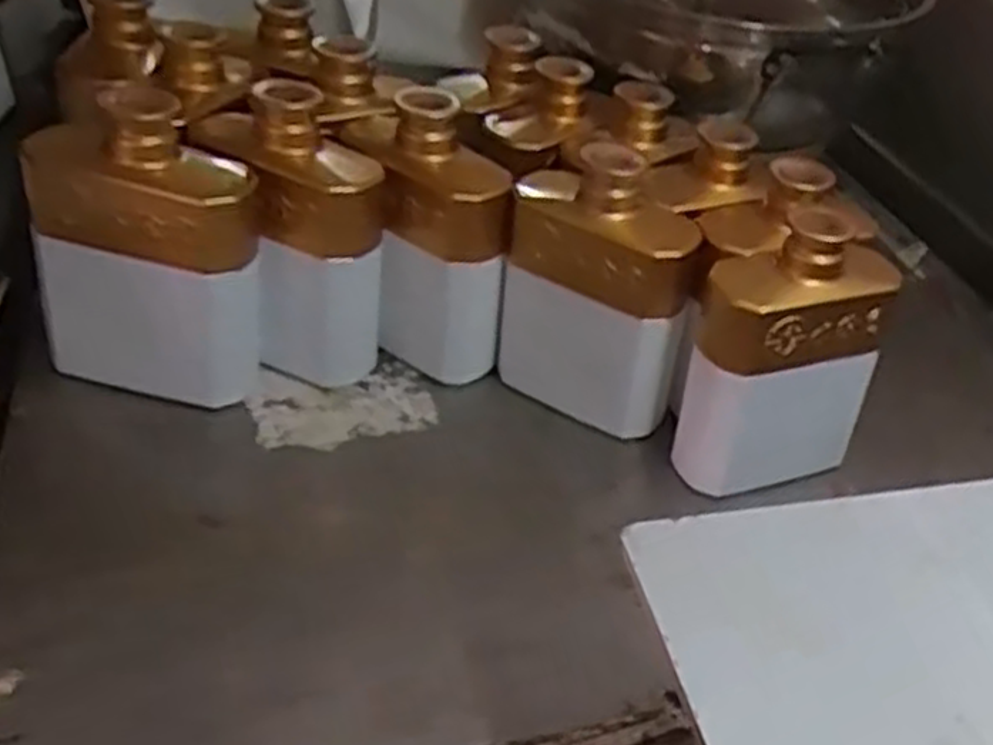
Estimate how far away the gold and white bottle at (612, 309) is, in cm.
62.6
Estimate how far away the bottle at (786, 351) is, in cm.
57.7
